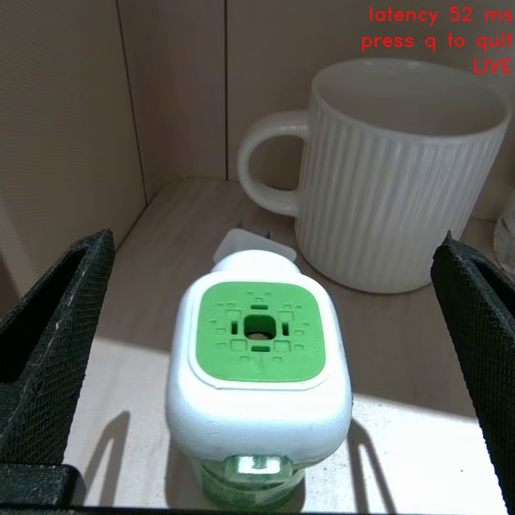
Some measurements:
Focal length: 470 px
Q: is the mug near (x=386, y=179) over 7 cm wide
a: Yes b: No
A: a
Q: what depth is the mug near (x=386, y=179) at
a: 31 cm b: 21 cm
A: b
